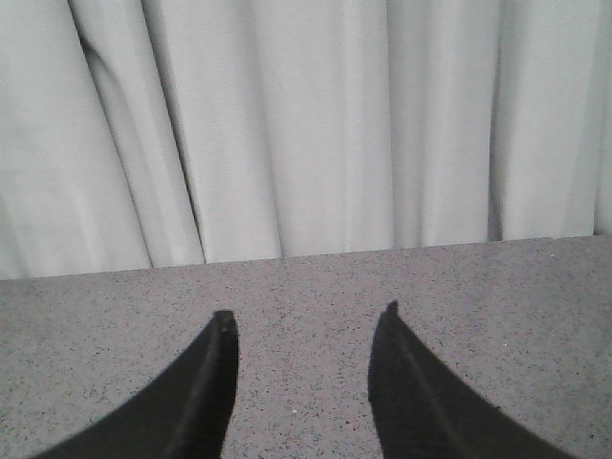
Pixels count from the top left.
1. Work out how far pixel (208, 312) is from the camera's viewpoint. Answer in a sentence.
Seen from the camera, pixel (208, 312) lies at a depth of 55.9 cm.
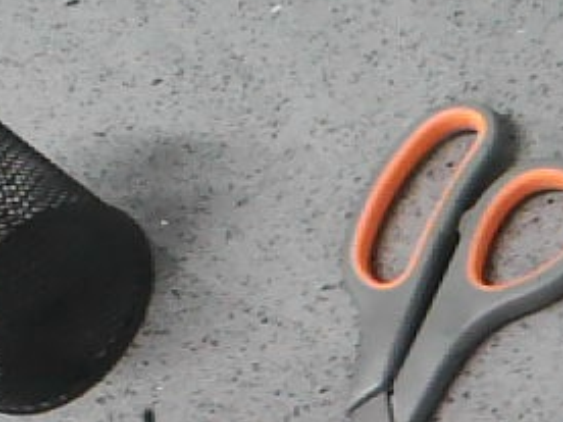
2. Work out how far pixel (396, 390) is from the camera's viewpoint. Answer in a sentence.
Seen from the camera, pixel (396, 390) lies at a depth of 28.2 cm.
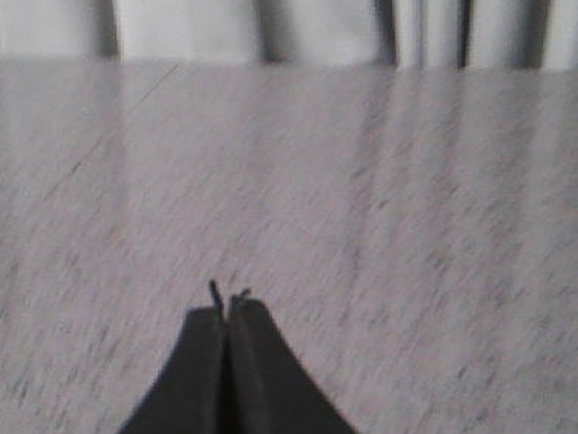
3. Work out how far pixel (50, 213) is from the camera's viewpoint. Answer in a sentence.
Seen from the camera, pixel (50, 213) lies at a depth of 37.3 cm.
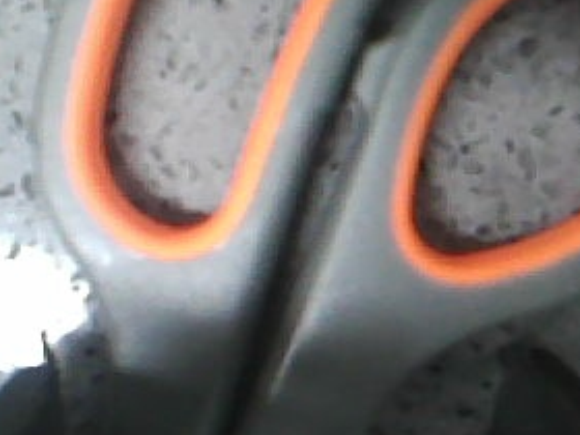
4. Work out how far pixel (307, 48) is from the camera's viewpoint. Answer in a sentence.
Seen from the camera, pixel (307, 48) lies at a depth of 11.3 cm.
